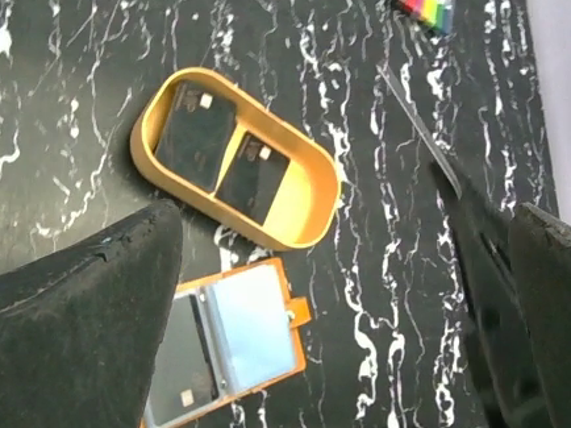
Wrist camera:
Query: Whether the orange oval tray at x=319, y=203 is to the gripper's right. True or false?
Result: false
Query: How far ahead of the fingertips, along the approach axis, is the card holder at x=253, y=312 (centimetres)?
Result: ~12.2 cm
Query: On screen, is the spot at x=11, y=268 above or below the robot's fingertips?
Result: below
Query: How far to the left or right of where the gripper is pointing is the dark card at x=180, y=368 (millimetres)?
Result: 131 mm left
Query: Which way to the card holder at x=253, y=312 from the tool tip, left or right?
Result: left
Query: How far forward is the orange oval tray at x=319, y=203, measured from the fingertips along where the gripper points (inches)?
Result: ~9.0 in
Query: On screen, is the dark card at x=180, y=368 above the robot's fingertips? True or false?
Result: false
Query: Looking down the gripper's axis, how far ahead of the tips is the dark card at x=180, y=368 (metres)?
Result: ~0.068 m
